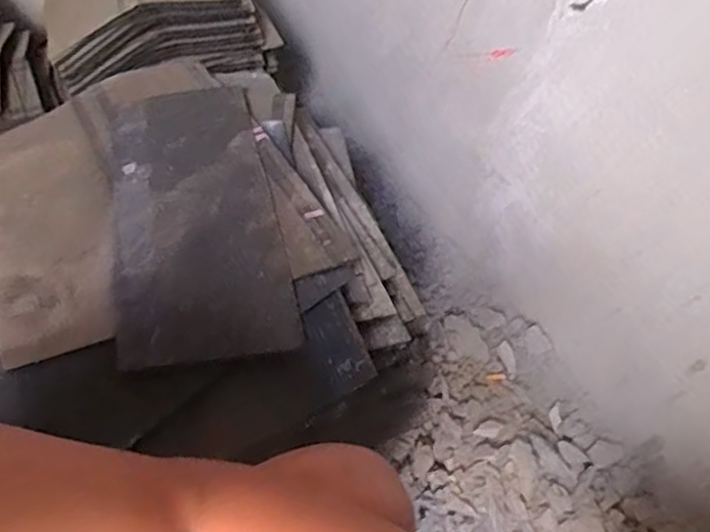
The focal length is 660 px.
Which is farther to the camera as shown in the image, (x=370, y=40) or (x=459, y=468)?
(x=370, y=40)

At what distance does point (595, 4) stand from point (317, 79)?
0.902m

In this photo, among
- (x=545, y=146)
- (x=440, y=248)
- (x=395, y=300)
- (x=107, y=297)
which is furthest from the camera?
(x=440, y=248)

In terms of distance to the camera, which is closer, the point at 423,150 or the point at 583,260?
the point at 583,260

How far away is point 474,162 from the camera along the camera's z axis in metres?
1.045

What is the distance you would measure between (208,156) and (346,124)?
27.75 inches

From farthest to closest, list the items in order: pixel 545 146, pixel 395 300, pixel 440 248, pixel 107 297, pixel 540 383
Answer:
pixel 440 248 > pixel 540 383 > pixel 545 146 > pixel 395 300 > pixel 107 297

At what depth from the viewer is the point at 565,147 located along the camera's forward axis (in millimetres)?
823

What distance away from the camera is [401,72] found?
1205 mm

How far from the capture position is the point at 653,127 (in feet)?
2.246

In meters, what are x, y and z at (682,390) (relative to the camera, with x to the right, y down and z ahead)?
(0.396, 0.150, 0.796)

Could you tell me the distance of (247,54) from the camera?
1152 mm

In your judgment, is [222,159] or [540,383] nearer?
[222,159]

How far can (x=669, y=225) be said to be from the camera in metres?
0.718

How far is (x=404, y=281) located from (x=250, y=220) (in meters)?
0.183

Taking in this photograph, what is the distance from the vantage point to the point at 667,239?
72.6cm

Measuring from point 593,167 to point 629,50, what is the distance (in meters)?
0.157

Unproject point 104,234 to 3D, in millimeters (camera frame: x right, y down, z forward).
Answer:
(-255, -32, 672)

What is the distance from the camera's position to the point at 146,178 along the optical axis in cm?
74.2

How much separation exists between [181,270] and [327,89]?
0.924 m

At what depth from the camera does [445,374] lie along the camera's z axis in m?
1.033

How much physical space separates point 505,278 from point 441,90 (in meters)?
0.329

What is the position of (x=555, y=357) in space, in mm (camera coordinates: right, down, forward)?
(310, 142, 1022)
